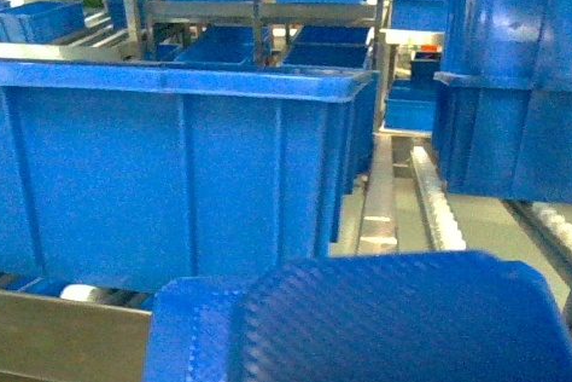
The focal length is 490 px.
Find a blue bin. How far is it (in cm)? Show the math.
Location: (181, 200)
Endpoints: (125, 287), (131, 66)
Apparent span = sqrt((131 - 125)**2 + (287 - 66)**2) = 221 px
Physical span ~ 16.6 cm
Distance from the camera = focal length * physical span / apparent span = 490 * 16.6 / 221 = 36.8 cm
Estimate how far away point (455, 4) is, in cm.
74.6
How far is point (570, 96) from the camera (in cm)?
63.6
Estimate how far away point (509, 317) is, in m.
0.07
